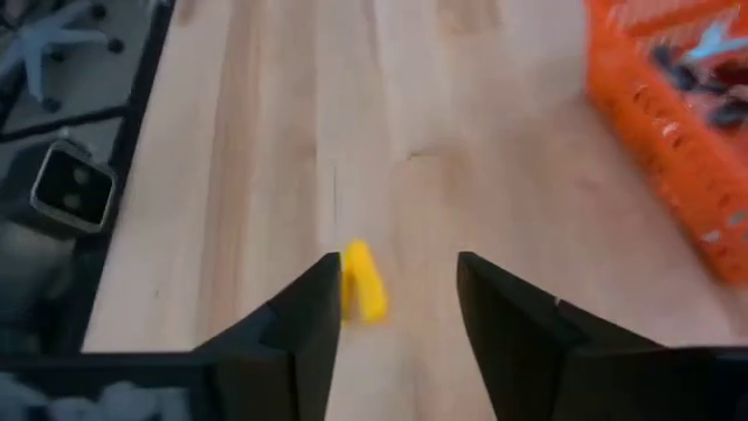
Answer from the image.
Relative to my fingers, the orange bin at pixel (694, 164) is on my right.
Projected onto the approach axis, the distance from the fingertips to the orange bin at pixel (694, 164) comes to 4.9 centimetres.
In image space, the end effector points at the orange bin at pixel (694, 164) after moving up.
